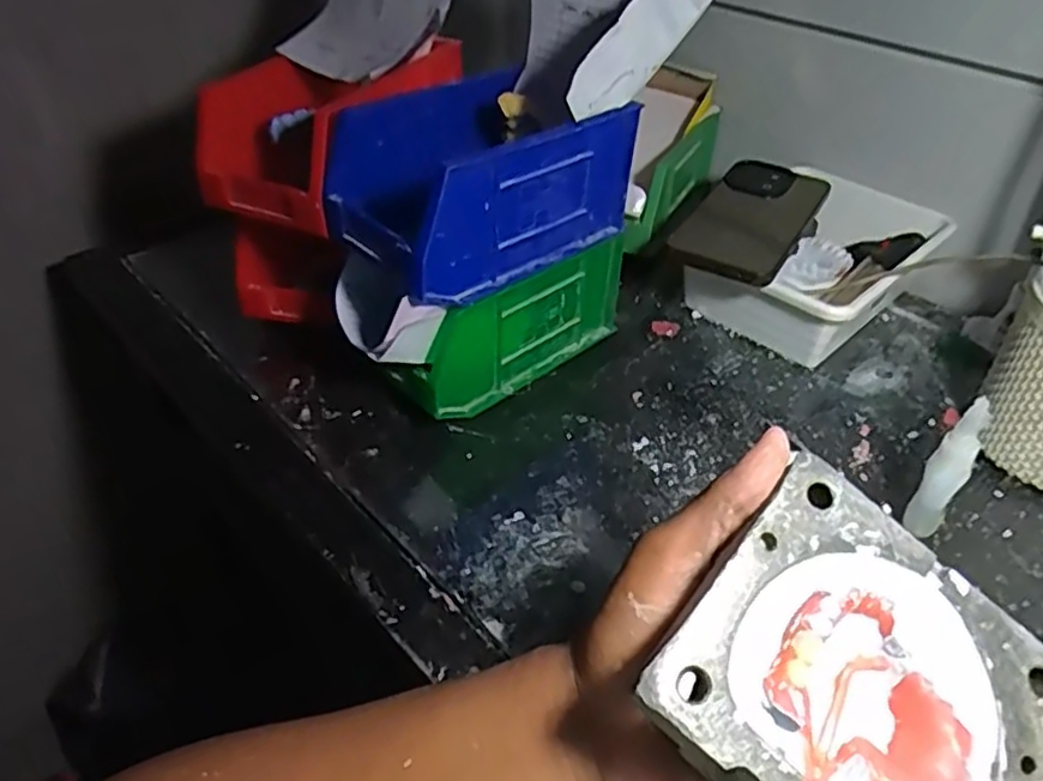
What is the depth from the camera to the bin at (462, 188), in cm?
45.9
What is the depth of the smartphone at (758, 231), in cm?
56.0
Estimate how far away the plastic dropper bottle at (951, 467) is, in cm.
40.5
